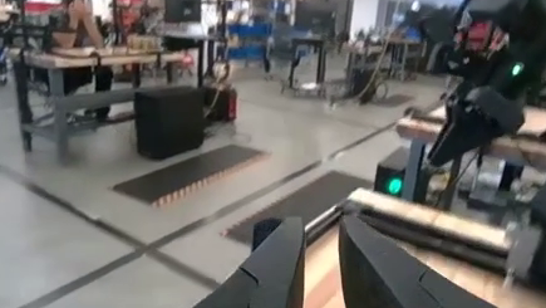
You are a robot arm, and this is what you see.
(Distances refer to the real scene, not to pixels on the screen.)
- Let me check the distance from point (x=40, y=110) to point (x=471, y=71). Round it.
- approx. 414 cm
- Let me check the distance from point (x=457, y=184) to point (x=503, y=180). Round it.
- approx. 42 cm
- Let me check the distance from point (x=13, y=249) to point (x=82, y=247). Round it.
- approx. 35 cm
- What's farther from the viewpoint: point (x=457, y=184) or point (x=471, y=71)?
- point (x=457, y=184)
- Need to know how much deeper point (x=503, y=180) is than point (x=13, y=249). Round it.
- approx. 50 cm
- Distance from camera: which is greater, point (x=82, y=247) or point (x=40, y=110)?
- point (x=40, y=110)
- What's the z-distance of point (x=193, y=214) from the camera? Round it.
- approx. 270 cm
